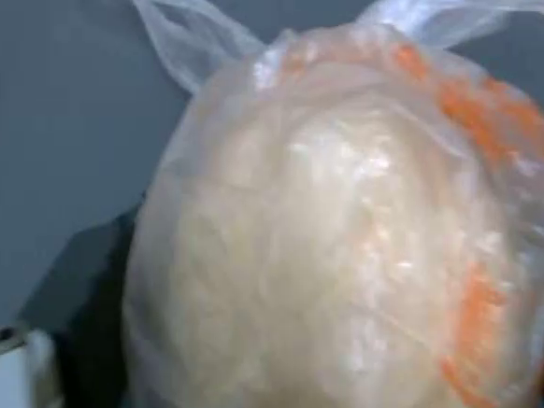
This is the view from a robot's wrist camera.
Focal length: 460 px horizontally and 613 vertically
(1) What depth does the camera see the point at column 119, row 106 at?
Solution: Maybe 15.5 cm.
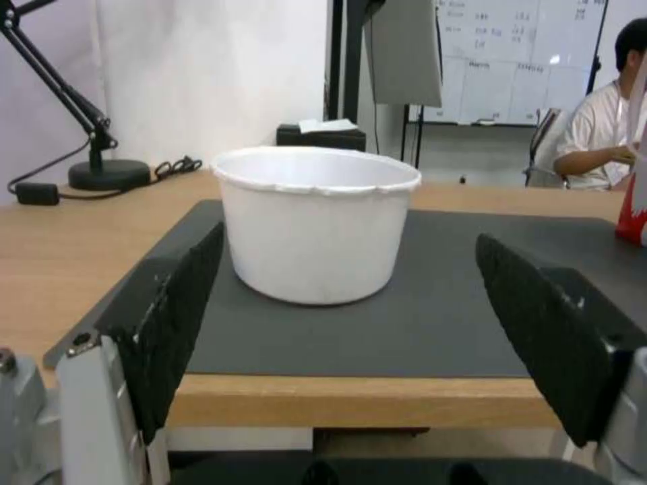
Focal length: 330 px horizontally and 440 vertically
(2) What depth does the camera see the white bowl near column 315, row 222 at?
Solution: Maybe 28.9 cm.
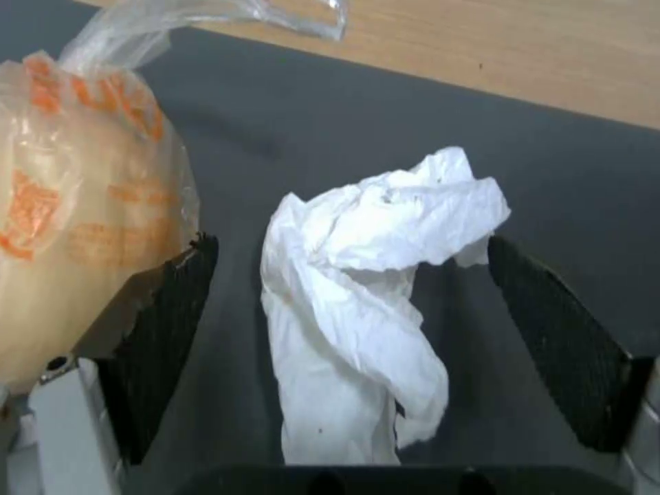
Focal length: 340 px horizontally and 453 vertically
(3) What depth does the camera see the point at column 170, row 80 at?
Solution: Maybe 18.7 cm.
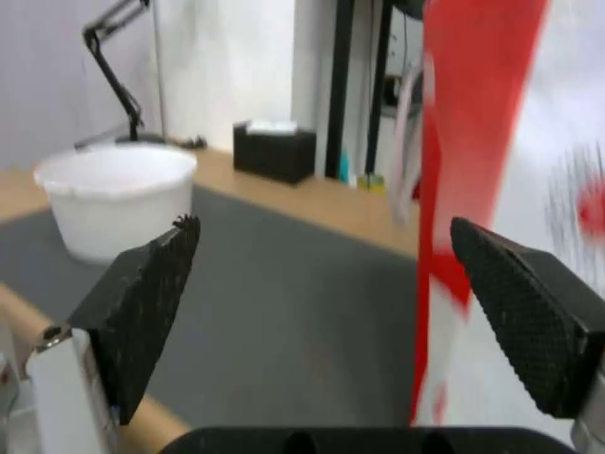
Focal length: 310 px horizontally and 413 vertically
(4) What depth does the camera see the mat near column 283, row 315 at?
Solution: Maybe 42.1 cm.
